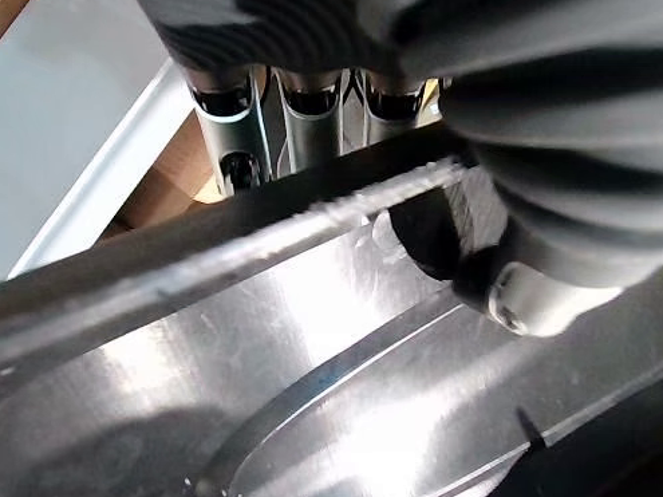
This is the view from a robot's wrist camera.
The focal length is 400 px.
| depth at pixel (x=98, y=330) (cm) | 6.6 |
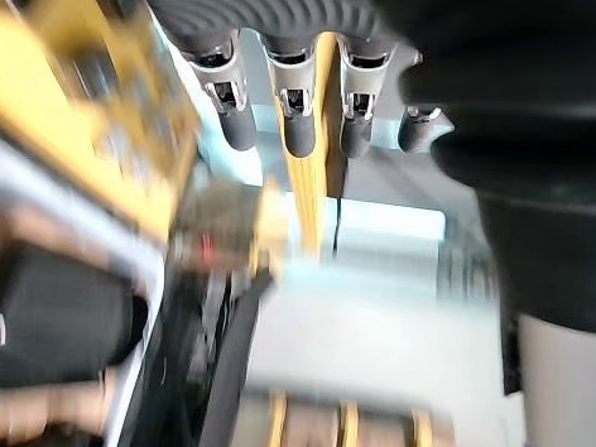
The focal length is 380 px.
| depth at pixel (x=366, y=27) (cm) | 8.1 |
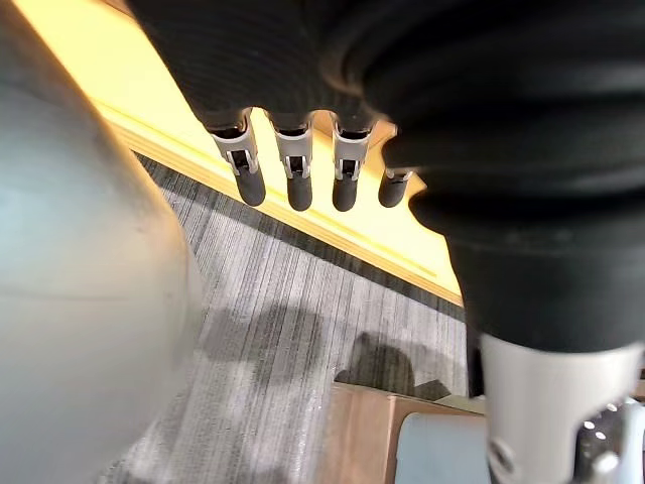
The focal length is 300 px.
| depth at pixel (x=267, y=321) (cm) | 57.8 |
